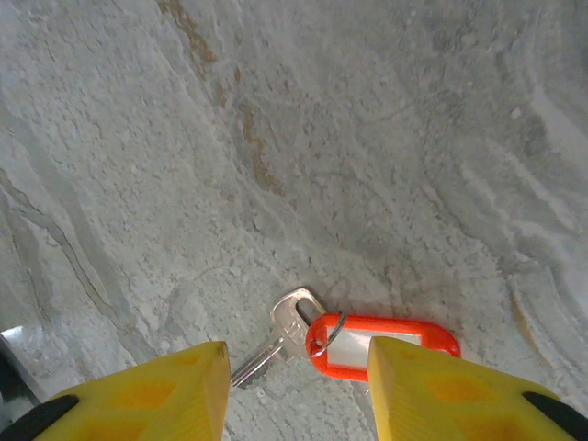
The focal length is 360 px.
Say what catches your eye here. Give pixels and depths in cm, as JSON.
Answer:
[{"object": "table", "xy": [138, 138], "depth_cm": 14.6}, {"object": "red-tagged key", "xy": [292, 330], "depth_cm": 12.9}]

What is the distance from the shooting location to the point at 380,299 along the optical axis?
116 millimetres

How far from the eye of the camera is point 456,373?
0.234 ft

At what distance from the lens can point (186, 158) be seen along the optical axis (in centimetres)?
13.8

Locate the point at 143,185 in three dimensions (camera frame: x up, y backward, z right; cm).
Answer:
(1.5, -14.8, -6.3)

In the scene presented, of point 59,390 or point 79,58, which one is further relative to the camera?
point 59,390

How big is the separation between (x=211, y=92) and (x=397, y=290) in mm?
95

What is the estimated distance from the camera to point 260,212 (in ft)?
0.423

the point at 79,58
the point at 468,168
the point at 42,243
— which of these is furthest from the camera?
the point at 42,243

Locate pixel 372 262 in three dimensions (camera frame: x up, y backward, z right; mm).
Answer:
(-13, -116, 25)

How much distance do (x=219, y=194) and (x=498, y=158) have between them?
0.093 m

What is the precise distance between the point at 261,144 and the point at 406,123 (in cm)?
4.9

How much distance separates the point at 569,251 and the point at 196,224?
4.77 inches

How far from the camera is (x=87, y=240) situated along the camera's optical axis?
16.4 centimetres

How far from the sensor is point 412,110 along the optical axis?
106 mm

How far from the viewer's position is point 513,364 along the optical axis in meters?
0.104

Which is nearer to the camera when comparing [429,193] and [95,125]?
[429,193]

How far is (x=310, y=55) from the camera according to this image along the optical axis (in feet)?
0.381
